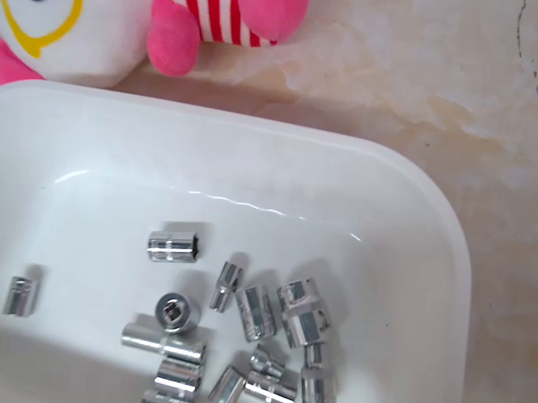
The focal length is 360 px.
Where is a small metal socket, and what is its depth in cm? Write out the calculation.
Position in the image: (170, 247)
Opposite edges: (147, 246), (198, 247)
Size in pixels = sqrt((198 - 147)^2 + (247 - 246)^2) = 51 px
True size: about 3.0 cm
Distance from the camera = focal length * true size / size in pixels = 360 * 3.0 / 51 = 21.2 cm
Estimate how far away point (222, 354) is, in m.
0.195
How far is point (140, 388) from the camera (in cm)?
19.5
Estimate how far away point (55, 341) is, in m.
0.207
